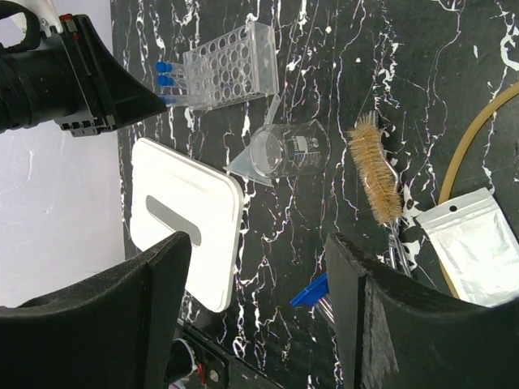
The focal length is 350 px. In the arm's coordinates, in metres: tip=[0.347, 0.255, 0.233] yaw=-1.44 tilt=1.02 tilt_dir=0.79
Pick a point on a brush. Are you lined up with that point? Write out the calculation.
Brush: pixel (375, 168)
Spot straight below the gripper: (437, 193)
Error right in the image ≈ -0.041 m
Error up in the image ≈ 0.021 m
Image right, in the arm's axes = (cos(yaw), sin(yaw)) = (cos(-1.44), sin(-1.44)) = (0.130, -0.991)
Image up, in the arm's axes = (-sin(yaw), cos(yaw)) = (0.991, 0.130)
Move = error right × image right + error up × image up = -0.041 × (0.130, -0.991) + 0.021 × (0.991, 0.130) = (0.015, 0.043) m
Goal = tip + move = (0.347, 0.255) + (0.015, 0.043) = (0.362, 0.298) m
Distance to move = √(0.015² + 0.043²) = 0.046 m
Lined up (within 0.02 m)? 0.046 ≥ 0.02, so no
